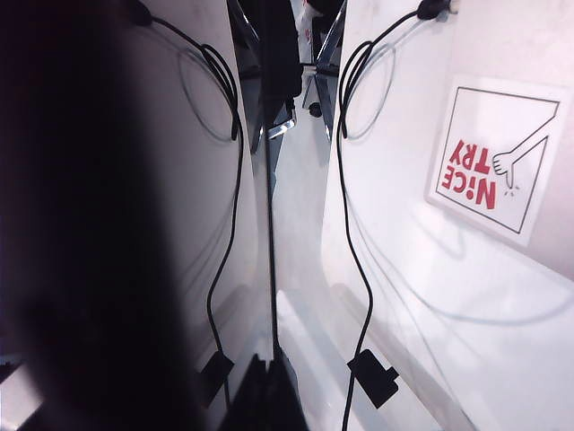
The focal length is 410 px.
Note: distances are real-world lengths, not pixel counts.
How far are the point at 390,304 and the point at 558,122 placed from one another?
238 mm

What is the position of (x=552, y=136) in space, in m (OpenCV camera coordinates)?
(0.139, -0.042, 0.218)

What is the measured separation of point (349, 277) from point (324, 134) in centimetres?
175.6

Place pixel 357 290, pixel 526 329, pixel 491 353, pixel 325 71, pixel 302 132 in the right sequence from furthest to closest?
pixel 302 132, pixel 325 71, pixel 357 290, pixel 491 353, pixel 526 329

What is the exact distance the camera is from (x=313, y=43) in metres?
2.01

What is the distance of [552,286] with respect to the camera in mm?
236

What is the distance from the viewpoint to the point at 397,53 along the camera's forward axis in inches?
14.41

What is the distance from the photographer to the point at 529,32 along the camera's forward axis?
22.6cm

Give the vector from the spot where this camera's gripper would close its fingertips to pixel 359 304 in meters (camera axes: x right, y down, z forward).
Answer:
(0.085, 0.066, 0.370)

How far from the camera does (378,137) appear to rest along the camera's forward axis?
40.1 centimetres

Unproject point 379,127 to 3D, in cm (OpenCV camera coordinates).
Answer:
(8.5, -8.5, 39.8)

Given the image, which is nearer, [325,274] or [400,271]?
[400,271]

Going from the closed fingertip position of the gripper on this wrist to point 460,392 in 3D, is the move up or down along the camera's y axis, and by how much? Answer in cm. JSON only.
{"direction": "down", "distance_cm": 10.2}

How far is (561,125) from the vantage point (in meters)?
0.21

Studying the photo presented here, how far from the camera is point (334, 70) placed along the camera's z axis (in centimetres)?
188.8

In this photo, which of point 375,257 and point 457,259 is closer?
point 457,259

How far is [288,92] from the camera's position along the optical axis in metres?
1.68

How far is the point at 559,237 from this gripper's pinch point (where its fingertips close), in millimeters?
197

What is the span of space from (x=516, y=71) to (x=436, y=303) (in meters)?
0.19

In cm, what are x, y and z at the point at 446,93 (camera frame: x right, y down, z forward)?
(11.0, -8.6, 29.3)

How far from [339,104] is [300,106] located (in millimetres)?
2040

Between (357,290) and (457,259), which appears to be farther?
(357,290)

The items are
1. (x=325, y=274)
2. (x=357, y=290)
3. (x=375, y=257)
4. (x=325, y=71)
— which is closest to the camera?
(x=375, y=257)

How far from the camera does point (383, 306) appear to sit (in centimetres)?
41.8

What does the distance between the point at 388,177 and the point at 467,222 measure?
0.390ft

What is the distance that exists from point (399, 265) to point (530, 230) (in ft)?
0.51
